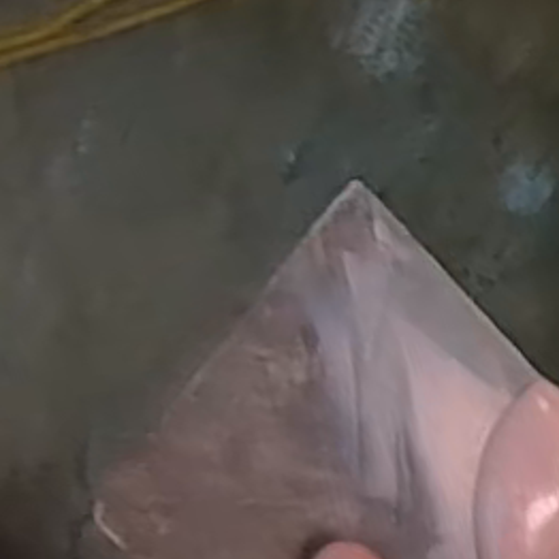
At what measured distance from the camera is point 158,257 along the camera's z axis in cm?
127.3

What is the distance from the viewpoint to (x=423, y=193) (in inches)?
48.42

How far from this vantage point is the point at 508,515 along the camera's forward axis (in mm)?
298

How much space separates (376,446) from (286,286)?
43 mm

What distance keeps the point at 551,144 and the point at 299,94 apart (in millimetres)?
252

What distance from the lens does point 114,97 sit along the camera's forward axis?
1.287 m

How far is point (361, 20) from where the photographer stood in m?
1.256

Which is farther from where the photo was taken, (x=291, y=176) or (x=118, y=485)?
(x=291, y=176)

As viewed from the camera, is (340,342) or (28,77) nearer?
(340,342)

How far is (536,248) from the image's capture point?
1202 mm

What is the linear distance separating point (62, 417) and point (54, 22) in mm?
406

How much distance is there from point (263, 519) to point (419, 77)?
99.6 centimetres

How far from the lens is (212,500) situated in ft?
0.917

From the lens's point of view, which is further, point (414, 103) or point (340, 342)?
point (414, 103)

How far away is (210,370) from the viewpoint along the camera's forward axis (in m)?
0.283

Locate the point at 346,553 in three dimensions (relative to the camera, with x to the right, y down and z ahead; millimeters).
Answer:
(15, 61, 275)

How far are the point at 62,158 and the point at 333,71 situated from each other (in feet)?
0.929

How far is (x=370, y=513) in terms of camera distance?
0.290 m

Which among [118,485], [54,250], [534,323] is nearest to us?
[118,485]

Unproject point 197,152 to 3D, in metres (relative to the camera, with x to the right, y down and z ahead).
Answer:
(-0.080, -0.125, 1.278)

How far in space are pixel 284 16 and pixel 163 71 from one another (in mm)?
131

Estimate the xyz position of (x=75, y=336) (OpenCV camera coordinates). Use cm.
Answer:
(-21.5, 6.1, 136.1)

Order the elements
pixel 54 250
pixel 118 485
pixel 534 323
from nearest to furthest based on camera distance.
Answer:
pixel 118 485 < pixel 534 323 < pixel 54 250
